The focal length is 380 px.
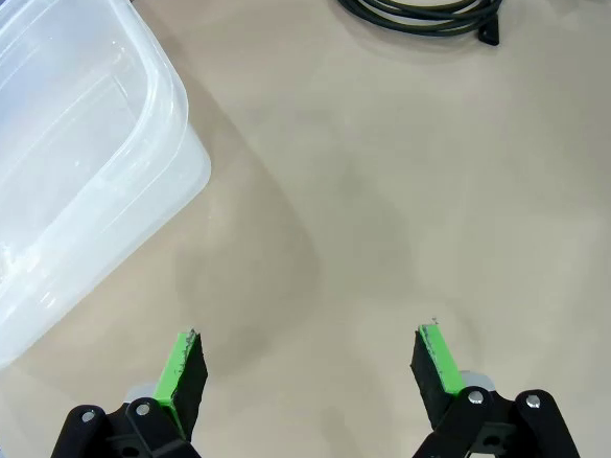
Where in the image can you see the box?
[72, 162]

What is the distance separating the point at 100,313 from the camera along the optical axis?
259mm

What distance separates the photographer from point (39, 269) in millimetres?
154

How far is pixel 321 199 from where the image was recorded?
25.0 centimetres

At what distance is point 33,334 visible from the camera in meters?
0.234

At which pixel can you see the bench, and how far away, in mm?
(395, 205), 243 mm

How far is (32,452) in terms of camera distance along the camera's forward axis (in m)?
0.251

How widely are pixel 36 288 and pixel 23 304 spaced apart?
0.78 inches

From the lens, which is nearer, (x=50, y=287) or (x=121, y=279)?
(x=50, y=287)

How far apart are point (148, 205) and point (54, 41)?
0.598ft

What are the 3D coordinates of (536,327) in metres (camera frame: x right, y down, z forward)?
(0.158, 0.068, 0.220)

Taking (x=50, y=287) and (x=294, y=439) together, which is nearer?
(x=50, y=287)

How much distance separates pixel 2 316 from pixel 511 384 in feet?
1.043

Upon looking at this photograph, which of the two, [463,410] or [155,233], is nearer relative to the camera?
[463,410]

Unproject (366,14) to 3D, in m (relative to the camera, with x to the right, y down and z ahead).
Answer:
(0.046, -0.163, 0.254)

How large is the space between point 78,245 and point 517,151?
280mm

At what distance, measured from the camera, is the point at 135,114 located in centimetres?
26.7

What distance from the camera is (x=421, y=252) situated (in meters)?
0.237

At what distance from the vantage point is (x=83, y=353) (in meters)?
0.256
